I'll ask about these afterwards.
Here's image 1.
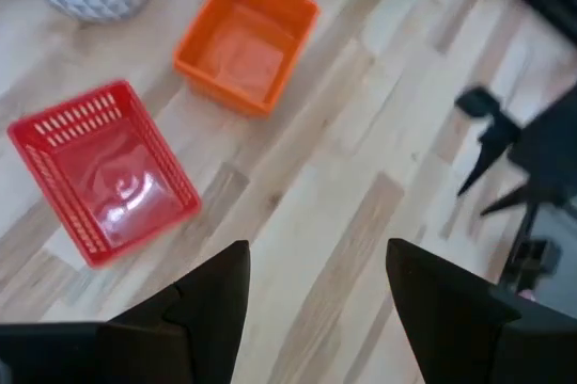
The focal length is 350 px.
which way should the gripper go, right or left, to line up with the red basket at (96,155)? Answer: Left
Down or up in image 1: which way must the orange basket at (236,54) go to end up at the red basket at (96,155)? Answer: Down
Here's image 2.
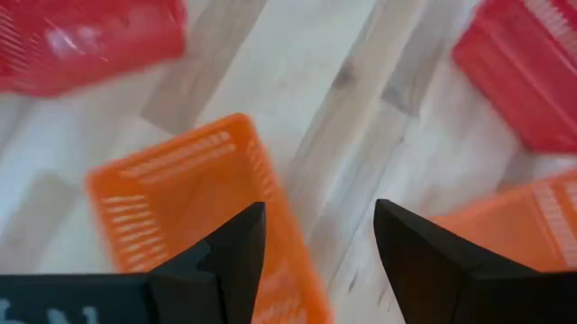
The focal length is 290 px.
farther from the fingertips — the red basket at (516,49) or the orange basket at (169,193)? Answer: The red basket
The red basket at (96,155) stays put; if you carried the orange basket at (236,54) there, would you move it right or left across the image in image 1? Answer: Left
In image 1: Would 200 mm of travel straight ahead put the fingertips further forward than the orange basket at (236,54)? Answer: No
